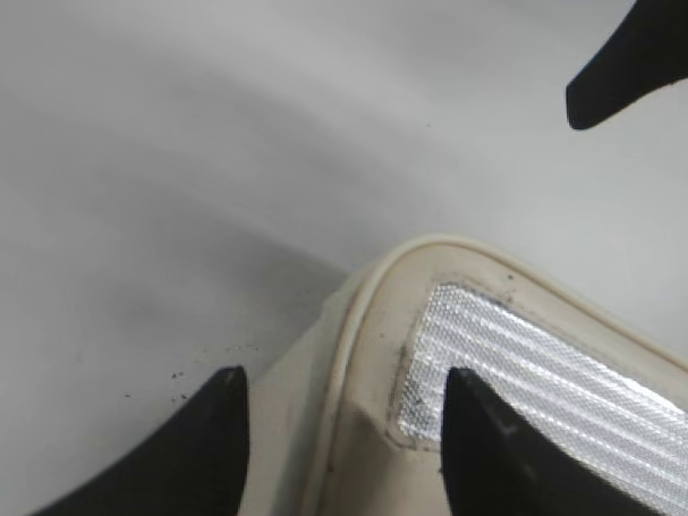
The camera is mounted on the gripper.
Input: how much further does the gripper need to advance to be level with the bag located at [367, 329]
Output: The bag located at [367, 329]: 3.0cm.
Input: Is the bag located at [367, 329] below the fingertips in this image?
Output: No.
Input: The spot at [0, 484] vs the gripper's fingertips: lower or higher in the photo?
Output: The spot at [0, 484] is lower in the photo.
